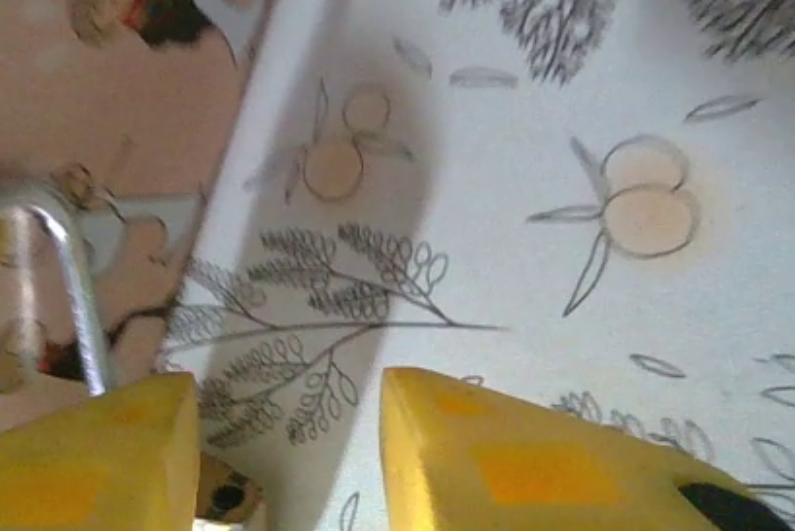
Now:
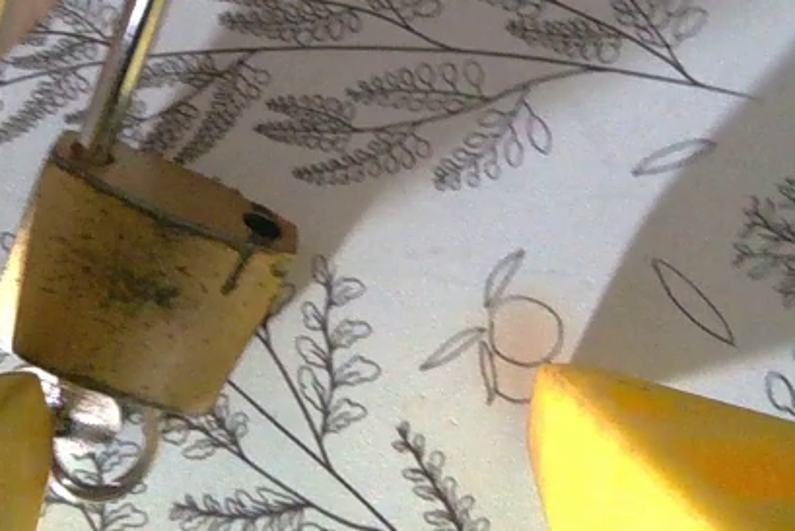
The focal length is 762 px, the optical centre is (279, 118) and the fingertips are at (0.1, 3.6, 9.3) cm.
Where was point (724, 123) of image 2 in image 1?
[486, 358]
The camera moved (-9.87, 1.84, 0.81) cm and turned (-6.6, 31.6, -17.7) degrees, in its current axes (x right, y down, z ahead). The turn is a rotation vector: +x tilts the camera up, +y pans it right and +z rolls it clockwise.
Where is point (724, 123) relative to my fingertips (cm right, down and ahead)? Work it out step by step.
Same point in image 1: (486, 358)
Lens distortion: small
Without the rotation = (486, 358) rotated by (6.6, -31.6, 17.7) degrees = (-10, 254)
Disparity in x = -10 − 724 = -734 px
Pixels from centre = -10 − 279 = -289 px
Depth = (focal length × move right − pixels from centre × move ahead) / disparity = (762 × (-9.87) − (-289) × 0.81) / (-734) = (-7520.94 − (-234.09)) / (-734) = -7286.85 / (-734) = 9.9 cm
Right of the camera = (x − centre x) × depth / focal length = (724 − 279) × 9.9 / 762 = 5.8 cm
Down from the camera = (y − centre y) × depth / focal length = (123 − 118) × 9.9 / 762 = 0.1 cm
Offset = (right, down, depth) − fingertips = (5.8, 0.1, 9.9) − (0.1, 3.6, 9.3) = (5.7, -3.5, 0.6) cm
Would the fingertips close on that exact spot? no
